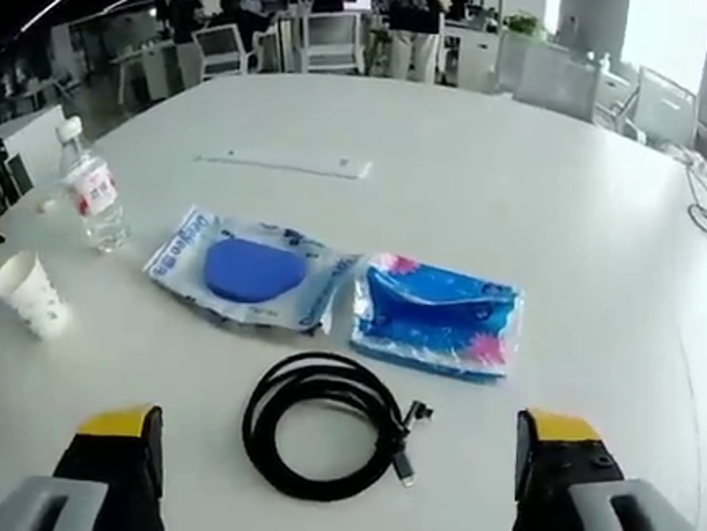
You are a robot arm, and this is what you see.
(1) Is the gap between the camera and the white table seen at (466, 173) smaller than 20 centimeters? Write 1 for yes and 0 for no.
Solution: 0
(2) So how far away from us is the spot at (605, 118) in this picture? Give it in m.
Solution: Depth: 1.550 meters.
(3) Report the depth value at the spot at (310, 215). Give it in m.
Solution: 0.402 meters, roughly.
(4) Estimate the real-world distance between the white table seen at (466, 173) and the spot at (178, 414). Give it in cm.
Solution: I'd say 47.5 centimeters.
